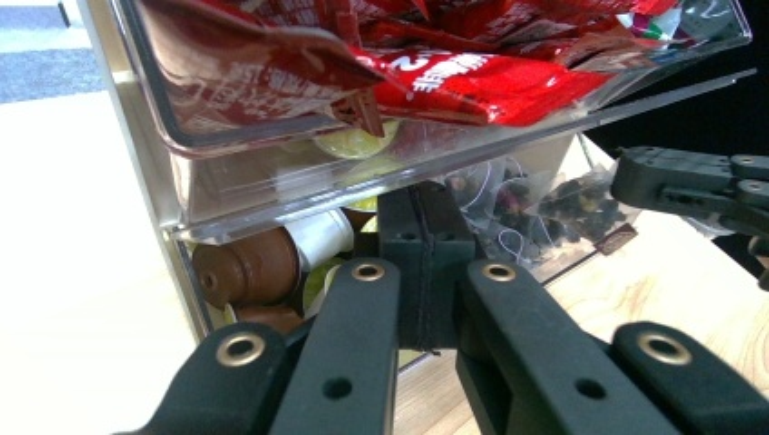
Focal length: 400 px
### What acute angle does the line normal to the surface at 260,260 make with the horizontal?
61°

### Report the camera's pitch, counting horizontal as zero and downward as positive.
49°

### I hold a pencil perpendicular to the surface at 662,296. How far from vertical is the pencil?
0°

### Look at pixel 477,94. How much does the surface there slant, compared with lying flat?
14°

